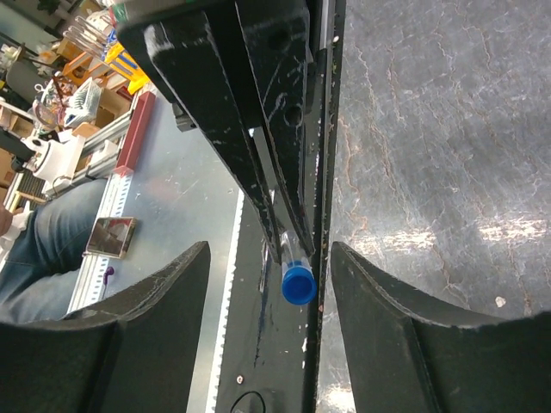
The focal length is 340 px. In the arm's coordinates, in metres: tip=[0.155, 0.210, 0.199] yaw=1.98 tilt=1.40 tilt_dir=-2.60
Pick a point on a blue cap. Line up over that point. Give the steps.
Blue cap: pixel (299, 287)
Where the gripper would land: (282, 260)
Gap right in the image ≈ 0.017 m
Gap up in the image ≈ -0.018 m
Image right, in the arm's axes = (cos(yaw), sin(yaw)) = (cos(1.98), sin(1.98)) = (-0.398, 0.917)
Image up, in the arm's axes = (-sin(yaw), cos(yaw)) = (-0.917, -0.398)
Move = gap right × image right + gap up × image up = 0.017 × (-0.398, 0.917) + (-0.018) × (-0.917, -0.398) = (0.010, 0.023) m
Goal = tip + move = (0.155, 0.210) + (0.010, 0.023) = (0.165, 0.233) m
Length of the move = √(0.010² + 0.023²) = 0.025 m
Lined up to begin with (within 0.02 m)? 0.025 ≥ 0.02, so no
